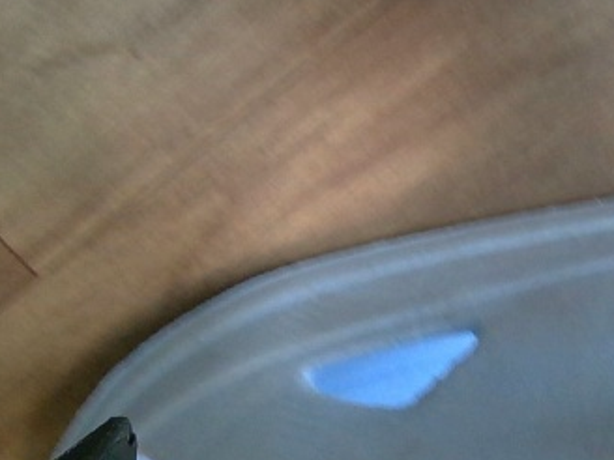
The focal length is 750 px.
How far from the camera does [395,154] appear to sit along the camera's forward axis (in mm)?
145

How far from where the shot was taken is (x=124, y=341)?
0.514 feet

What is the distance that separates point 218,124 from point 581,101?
0.07 meters

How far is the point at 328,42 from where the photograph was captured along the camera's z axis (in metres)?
0.14

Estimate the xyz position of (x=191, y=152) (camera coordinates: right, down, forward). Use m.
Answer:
(-0.021, -0.014, 0.143)

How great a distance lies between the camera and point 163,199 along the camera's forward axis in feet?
0.48

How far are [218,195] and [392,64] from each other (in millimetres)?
41

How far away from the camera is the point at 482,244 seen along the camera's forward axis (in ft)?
0.49

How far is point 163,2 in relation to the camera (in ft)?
0.44

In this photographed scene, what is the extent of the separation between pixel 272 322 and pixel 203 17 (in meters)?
0.06

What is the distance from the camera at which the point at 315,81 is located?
0.459 ft

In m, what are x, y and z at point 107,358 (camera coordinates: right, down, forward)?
(-0.041, 0.027, 0.158)

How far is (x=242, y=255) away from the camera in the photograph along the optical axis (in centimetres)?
15.1

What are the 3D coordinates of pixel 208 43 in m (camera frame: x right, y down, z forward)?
(-0.017, -0.033, 0.137)

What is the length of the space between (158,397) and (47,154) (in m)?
0.05

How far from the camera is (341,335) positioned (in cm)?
14.5

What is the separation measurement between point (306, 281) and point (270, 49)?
45 millimetres

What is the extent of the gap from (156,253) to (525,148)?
0.248 ft
